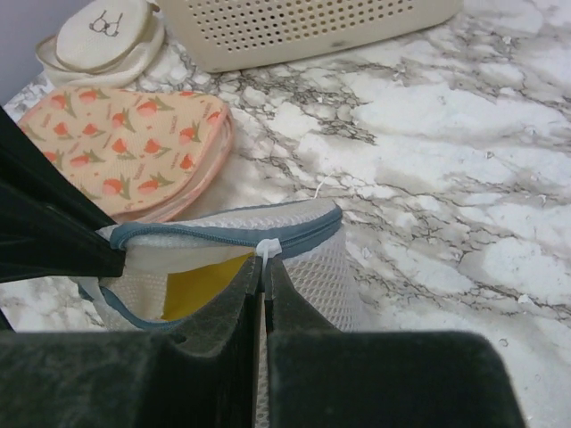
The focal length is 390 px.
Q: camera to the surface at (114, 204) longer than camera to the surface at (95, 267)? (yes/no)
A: yes
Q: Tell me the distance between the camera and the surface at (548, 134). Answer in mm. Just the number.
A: 346
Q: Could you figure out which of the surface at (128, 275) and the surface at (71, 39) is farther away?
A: surface at (71, 39)
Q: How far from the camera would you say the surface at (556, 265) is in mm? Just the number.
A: 293
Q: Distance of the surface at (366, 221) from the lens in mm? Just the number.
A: 351
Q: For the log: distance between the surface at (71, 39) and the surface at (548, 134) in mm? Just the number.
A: 629
